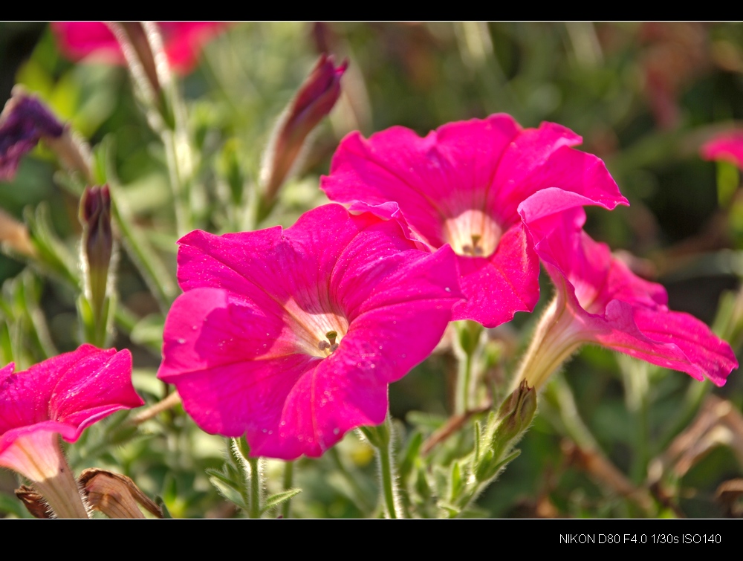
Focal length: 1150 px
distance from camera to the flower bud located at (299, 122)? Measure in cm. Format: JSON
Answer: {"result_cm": 27.7}
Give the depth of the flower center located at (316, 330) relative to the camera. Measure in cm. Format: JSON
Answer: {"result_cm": 22.4}
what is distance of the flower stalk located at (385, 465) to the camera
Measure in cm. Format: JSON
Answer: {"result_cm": 22.8}
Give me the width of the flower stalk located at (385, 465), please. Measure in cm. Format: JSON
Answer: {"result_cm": 0.3}
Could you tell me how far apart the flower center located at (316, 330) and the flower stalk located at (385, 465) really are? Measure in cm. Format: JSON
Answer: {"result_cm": 3.0}
